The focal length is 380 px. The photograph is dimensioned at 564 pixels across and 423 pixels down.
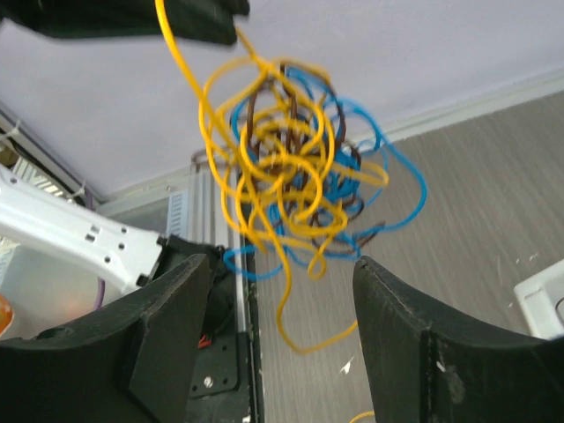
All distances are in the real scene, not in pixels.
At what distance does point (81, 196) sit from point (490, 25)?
0.737 m

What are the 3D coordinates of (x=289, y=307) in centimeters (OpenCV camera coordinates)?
(1.0, 12.2, 48.6)

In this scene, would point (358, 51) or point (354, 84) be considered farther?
point (354, 84)

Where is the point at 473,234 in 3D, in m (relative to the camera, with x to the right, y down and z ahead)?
(0.236, 0.029, 0.464)

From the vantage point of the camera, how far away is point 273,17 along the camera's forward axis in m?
0.531

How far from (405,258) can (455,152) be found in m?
0.190

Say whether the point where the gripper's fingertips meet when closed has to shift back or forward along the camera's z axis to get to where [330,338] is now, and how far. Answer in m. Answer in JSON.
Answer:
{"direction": "forward", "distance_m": 0.296}

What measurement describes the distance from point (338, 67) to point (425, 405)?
592 mm

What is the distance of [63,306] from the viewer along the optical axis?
609mm

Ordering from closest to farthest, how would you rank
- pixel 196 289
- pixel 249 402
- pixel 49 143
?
1. pixel 196 289
2. pixel 249 402
3. pixel 49 143

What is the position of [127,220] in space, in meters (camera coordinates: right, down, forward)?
(-0.277, 0.017, 0.684)

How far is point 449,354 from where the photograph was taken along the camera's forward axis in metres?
0.060

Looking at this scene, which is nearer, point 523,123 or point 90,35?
point 90,35

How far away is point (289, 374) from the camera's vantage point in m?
0.435

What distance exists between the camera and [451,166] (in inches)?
21.09

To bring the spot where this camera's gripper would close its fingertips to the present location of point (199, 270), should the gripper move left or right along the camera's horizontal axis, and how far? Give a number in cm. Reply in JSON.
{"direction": "left", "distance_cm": 2.6}

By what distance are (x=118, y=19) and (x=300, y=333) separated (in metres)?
0.399

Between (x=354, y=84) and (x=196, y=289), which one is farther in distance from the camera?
(x=354, y=84)

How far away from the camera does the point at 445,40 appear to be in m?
0.579

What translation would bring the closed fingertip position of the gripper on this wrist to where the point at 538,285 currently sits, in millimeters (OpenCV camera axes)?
(249, 51, 213)

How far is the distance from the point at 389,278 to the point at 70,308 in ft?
2.046

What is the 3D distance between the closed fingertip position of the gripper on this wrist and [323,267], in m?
0.344

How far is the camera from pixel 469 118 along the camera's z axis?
579 mm

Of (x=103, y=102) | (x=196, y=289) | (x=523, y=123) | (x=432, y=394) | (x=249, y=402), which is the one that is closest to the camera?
(x=432, y=394)

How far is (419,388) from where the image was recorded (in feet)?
0.239

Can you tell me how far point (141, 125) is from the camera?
64.2 cm
